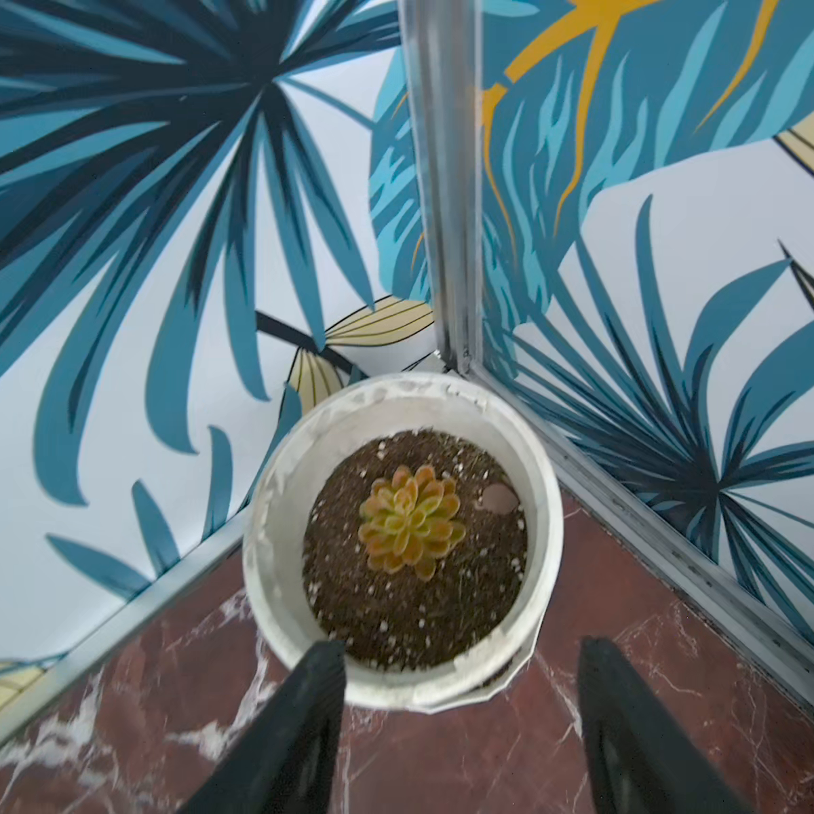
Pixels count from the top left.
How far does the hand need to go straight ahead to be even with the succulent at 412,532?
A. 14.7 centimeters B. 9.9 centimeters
A

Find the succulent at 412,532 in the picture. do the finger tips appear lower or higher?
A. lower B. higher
A

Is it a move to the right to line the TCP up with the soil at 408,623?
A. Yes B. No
B

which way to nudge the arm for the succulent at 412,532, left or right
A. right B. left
B

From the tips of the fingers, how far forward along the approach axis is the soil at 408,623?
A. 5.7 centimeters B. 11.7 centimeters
B

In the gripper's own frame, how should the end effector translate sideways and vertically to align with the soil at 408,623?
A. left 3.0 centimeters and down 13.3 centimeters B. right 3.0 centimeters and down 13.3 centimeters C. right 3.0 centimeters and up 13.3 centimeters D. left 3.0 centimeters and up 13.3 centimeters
A

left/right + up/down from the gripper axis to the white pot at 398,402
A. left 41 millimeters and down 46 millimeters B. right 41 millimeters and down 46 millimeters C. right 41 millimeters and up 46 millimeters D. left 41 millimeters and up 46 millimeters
A

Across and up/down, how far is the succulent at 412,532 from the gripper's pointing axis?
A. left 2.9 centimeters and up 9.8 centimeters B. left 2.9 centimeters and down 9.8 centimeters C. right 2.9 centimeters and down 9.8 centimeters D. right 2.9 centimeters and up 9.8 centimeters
B

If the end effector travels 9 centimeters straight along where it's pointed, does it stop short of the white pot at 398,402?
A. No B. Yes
B

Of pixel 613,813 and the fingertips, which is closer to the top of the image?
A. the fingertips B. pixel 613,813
A

